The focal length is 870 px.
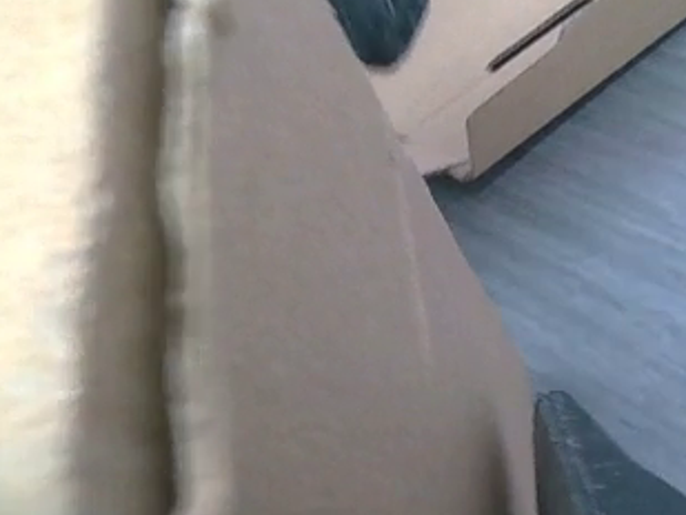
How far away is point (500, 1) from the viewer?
32.1 cm

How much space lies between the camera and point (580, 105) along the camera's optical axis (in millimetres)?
283

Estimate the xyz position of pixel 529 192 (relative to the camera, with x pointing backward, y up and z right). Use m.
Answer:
(-0.270, 0.021, 0.059)

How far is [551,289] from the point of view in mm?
247

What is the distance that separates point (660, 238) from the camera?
0.798 feet

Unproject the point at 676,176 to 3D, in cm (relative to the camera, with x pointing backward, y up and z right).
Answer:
(-25.3, 2.5, 10.1)

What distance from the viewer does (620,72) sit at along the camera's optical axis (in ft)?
0.937

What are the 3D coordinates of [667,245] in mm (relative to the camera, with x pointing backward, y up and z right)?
(-241, 4, 93)

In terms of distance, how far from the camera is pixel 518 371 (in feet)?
0.677

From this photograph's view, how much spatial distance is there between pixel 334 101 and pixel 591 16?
0.186 meters

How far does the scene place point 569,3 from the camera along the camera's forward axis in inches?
12.00

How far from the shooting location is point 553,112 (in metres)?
0.269

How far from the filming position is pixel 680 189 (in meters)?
0.250
